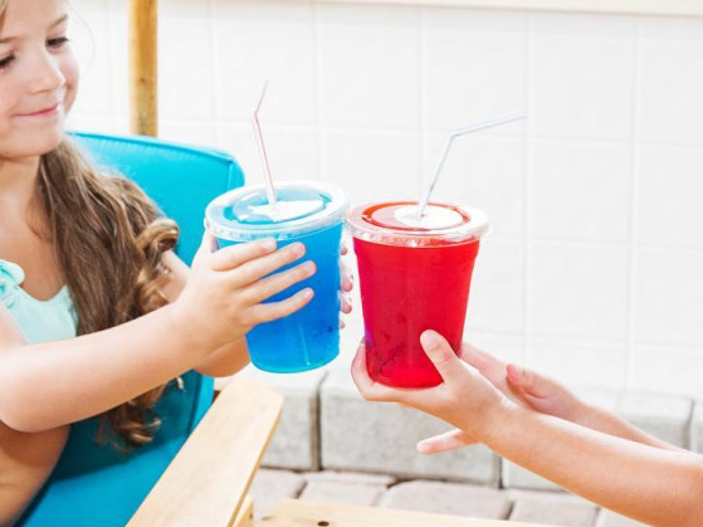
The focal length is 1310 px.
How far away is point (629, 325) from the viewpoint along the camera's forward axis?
2.86 m

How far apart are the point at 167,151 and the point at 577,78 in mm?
1049

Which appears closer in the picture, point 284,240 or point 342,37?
point 284,240

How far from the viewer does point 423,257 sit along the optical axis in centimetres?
122

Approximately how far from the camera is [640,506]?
4.51ft

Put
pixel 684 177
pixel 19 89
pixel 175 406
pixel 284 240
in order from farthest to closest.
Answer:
pixel 684 177 > pixel 175 406 > pixel 19 89 > pixel 284 240

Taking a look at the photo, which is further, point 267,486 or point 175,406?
point 267,486

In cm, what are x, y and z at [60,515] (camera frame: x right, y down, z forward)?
(-41, 36, 187)

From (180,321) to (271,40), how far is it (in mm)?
1495

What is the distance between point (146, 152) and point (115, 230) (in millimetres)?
177

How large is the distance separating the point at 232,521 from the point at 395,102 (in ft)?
4.65

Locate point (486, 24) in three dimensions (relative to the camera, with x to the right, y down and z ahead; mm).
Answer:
(278, -493, 2707)

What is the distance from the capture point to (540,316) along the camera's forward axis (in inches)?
114

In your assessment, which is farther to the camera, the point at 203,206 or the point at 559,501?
the point at 559,501

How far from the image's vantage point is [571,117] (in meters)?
2.73

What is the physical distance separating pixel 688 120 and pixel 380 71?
65 cm

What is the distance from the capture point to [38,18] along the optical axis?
1638 mm

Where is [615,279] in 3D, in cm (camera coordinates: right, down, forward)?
(57, 4, 282)

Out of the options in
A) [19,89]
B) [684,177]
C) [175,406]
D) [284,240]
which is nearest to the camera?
[284,240]

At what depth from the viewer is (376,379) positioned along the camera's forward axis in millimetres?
1330

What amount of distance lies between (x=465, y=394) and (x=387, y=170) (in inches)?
63.1

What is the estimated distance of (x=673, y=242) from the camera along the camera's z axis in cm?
276

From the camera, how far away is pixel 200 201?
1.95m
